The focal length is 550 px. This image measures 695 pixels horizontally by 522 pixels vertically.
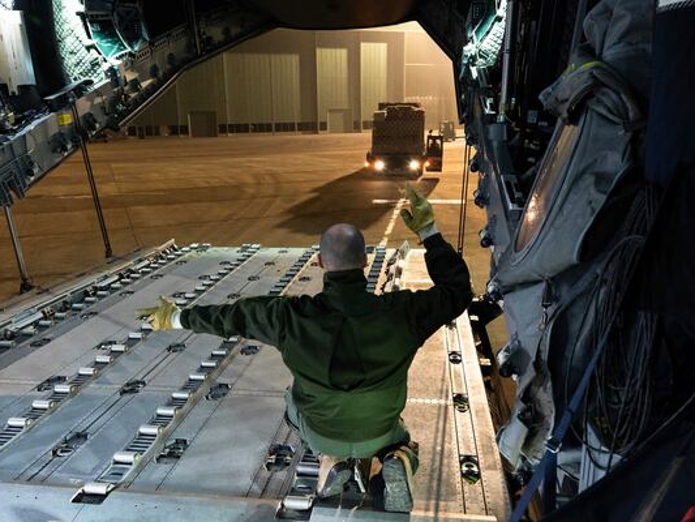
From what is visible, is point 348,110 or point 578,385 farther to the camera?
point 348,110

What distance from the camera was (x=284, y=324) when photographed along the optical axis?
2269mm

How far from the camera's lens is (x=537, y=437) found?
2.36 m

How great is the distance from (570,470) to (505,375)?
18.6 inches

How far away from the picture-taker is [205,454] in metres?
2.72

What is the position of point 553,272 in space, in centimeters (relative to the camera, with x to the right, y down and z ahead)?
(85, 5, 227)

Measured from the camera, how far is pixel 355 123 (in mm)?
29606

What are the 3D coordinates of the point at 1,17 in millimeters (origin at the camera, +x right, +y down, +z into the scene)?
(-4133, -2908, 6461)

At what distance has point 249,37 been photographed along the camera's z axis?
10343mm

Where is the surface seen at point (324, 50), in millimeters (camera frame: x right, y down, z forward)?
(-1231, -10978, 28466)

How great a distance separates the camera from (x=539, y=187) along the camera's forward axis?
2778 millimetres

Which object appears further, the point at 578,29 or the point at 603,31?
the point at 578,29

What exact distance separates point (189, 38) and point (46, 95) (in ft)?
9.56

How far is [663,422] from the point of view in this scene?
1822mm

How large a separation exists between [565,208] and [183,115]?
90.1 feet

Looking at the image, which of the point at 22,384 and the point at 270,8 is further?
the point at 270,8

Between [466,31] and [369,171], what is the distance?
8.82m

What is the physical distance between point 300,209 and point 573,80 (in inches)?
400

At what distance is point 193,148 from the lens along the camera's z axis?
23.2 m

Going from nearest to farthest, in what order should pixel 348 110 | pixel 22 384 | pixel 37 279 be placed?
pixel 22 384
pixel 37 279
pixel 348 110

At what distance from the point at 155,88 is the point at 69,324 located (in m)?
5.71

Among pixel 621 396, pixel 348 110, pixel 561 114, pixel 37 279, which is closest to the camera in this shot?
pixel 621 396

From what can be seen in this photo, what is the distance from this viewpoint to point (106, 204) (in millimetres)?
12921
